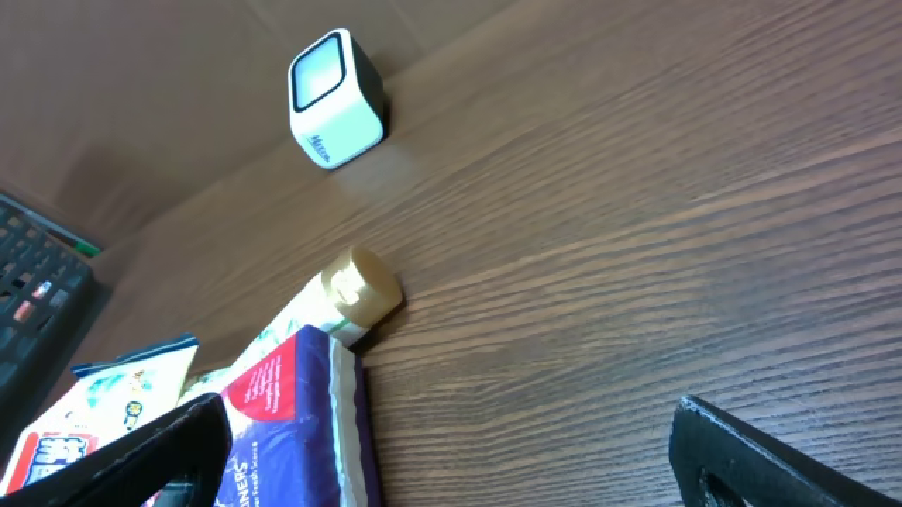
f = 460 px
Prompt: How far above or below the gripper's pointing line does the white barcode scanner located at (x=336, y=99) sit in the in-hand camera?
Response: up 0.8 inches

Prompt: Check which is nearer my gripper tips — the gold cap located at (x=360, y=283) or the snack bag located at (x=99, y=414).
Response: the gold cap

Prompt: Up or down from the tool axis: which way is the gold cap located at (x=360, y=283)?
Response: down

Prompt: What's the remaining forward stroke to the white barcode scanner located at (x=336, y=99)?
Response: 15.7 inches

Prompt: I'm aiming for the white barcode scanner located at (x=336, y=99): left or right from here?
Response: left

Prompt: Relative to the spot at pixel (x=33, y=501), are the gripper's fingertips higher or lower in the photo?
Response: higher

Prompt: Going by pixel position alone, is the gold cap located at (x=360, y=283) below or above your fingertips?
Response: above

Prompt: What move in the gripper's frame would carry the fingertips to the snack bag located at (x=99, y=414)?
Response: left 9.5 inches; down 6.4 inches; forward 6.5 inches

